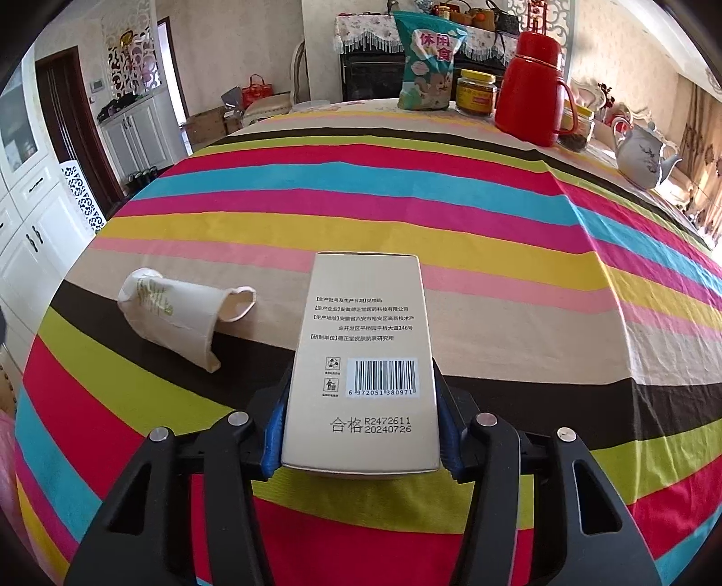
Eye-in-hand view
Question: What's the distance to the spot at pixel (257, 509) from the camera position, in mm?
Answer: 101 millimetres

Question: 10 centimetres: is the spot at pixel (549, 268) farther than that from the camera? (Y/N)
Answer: Y

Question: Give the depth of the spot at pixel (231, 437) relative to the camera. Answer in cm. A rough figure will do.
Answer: 7 centimetres

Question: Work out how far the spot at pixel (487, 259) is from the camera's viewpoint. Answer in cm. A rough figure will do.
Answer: 20 centimetres

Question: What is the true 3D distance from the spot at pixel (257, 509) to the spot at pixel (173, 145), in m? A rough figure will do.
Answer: 3.24 metres

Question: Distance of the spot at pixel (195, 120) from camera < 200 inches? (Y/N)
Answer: Y

